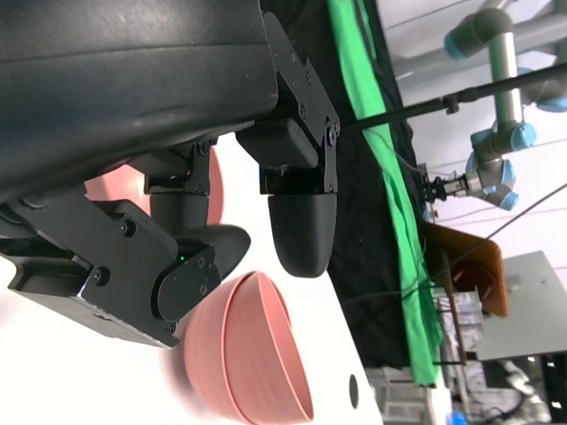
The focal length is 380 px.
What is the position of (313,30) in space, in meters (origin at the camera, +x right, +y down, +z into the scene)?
(0.059, -0.357, 0.732)

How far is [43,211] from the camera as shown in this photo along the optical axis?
2.62 inches

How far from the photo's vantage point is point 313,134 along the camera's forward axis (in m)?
0.121

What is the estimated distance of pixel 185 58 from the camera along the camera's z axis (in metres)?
0.070

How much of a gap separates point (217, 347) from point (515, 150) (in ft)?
3.884

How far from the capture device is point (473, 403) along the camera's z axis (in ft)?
10.379

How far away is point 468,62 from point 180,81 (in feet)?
5.749

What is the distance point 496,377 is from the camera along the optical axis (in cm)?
312.7

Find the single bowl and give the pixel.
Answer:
(215, 183)

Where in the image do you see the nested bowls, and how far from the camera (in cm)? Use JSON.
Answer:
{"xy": [252, 360], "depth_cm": 24.6}

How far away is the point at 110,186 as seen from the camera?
10.41 inches

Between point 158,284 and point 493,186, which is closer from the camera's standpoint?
point 158,284

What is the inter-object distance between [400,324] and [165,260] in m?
1.027

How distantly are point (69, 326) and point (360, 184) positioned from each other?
739 mm

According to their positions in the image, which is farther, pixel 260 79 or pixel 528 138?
pixel 528 138

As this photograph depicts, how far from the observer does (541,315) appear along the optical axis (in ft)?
4.535

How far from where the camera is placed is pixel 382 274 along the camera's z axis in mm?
964

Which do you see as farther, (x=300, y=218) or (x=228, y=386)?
(x=228, y=386)

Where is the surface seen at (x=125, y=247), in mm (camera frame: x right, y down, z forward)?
(-36, 8, 85)
